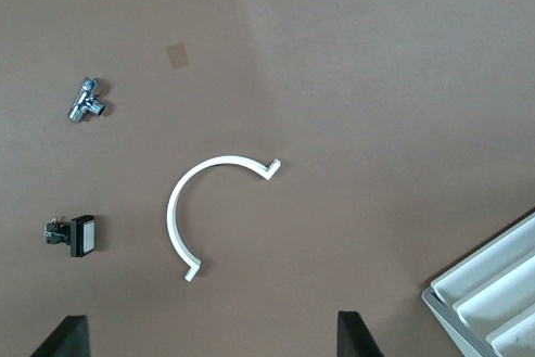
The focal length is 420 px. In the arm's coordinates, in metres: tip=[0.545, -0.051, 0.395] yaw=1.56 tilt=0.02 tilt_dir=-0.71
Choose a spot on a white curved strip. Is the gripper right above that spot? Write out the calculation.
White curved strip: at (234, 161)
Spot straight below the gripper: (239, 177)
Error right in the image ≈ -0.005 m
Error up in the image ≈ 0.023 m
Image right, in the arm's axes = (cos(yaw), sin(yaw)) = (cos(1.56), sin(1.56)) = (0.011, 1.000)
Image up, in the arm's axes = (-sin(yaw), cos(yaw)) = (-1.000, 0.011)
Move = error right × image right + error up × image up = -0.005 × (0.011, 1.000) + 0.023 × (-1.000, 0.011) = (-0.023, -0.005) m
Goal = tip + move = (0.545, -0.051) + (-0.023, -0.005) = (0.522, -0.056) m
Distance to move = √((-0.023)² + (-0.005)²) = 0.024 m
Lined up (within 0.02 m)? 0.024 ≥ 0.02, so no
